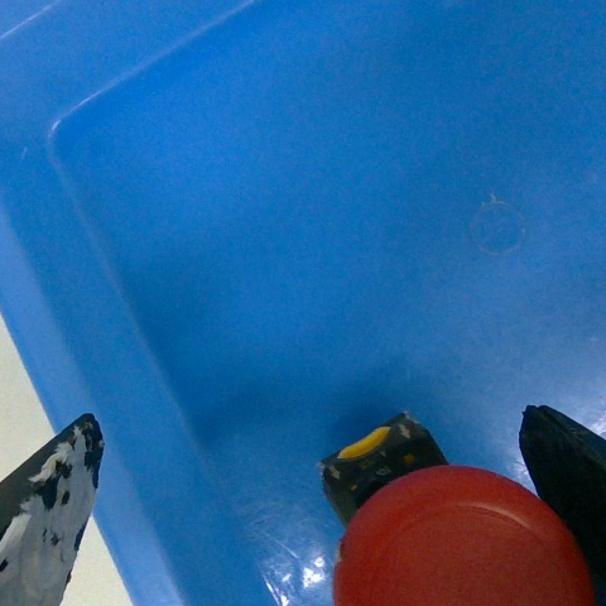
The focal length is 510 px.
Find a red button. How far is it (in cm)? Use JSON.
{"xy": [453, 535], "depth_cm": 7.6}
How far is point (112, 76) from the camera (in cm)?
17.3
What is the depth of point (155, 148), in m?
0.17
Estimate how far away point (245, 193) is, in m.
0.17
